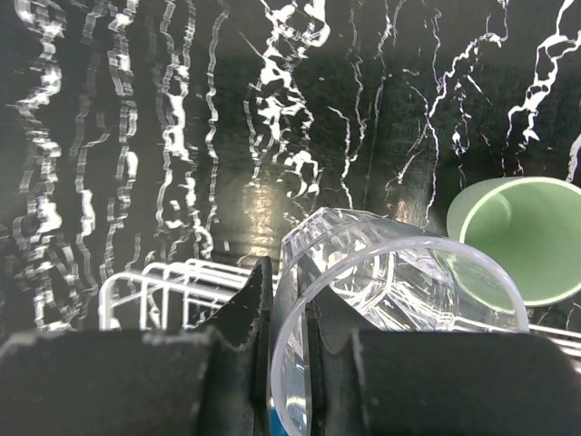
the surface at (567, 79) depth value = 28 cm.
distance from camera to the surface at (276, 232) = 35 cm.
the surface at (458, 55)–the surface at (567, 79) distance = 8 cm.
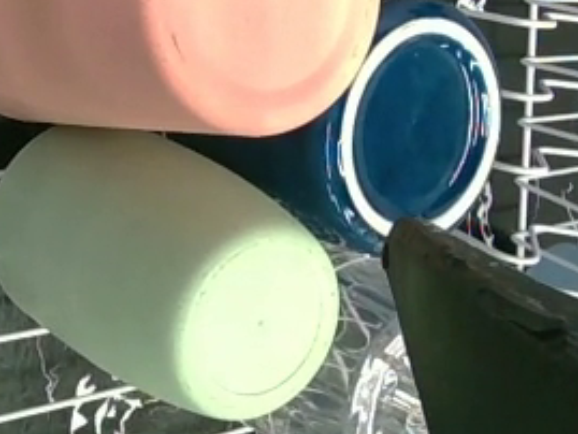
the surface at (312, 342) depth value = 23 cm.
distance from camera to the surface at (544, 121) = 46 cm.
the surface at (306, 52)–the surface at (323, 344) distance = 9 cm.
